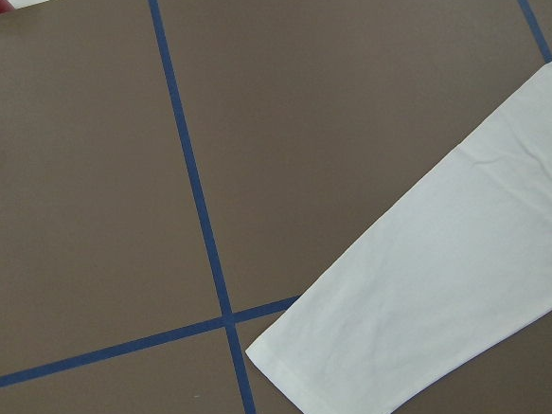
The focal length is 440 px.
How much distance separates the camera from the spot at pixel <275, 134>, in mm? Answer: About 464 millimetres
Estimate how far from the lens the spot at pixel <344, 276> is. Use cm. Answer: About 43.1 centimetres
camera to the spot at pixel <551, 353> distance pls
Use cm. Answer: About 41.3 centimetres
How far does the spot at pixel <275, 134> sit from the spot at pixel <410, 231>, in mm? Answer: About 170 millimetres
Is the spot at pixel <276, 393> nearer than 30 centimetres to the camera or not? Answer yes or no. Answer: No
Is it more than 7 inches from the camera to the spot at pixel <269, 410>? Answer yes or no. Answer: Yes
